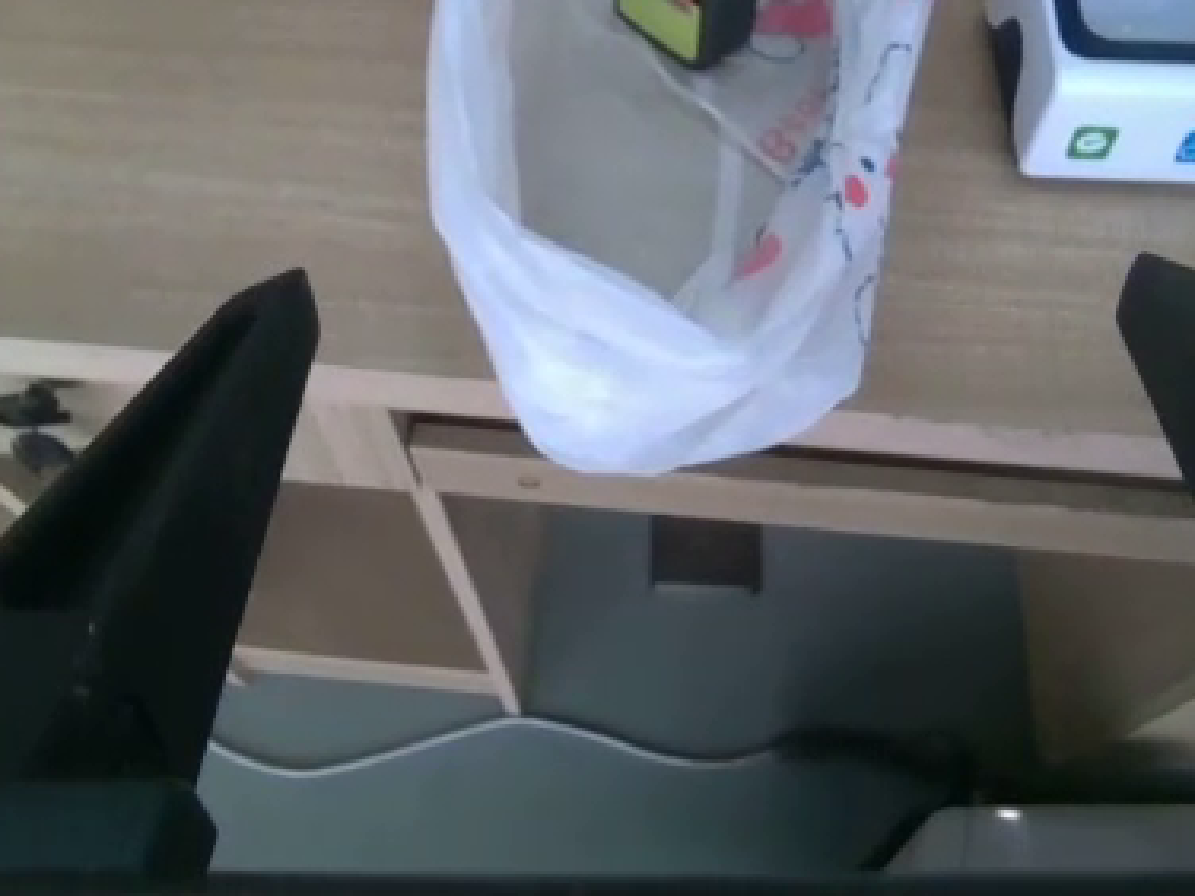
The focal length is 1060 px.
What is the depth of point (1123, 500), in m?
0.461
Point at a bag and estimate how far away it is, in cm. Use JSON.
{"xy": [662, 198], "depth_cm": 43.7}
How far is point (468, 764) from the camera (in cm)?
98.4
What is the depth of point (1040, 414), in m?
0.387
